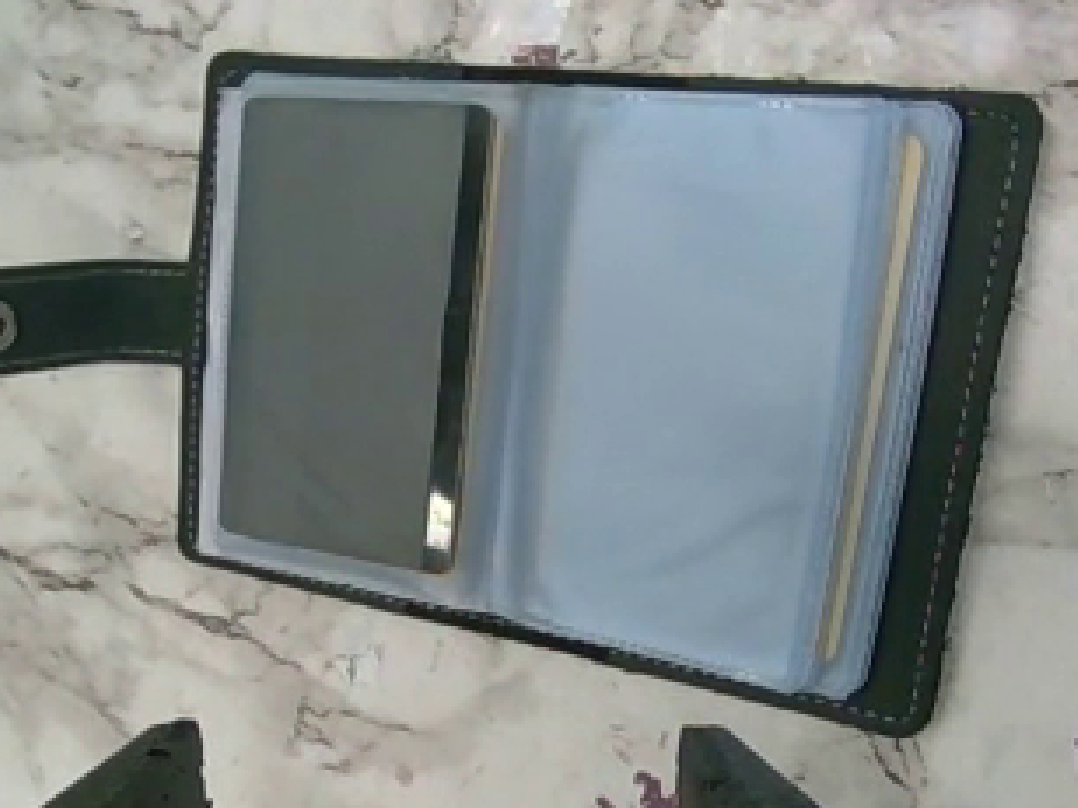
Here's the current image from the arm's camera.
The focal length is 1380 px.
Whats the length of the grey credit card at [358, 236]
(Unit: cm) 8.5 cm.
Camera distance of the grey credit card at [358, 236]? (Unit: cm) 25.7 cm.
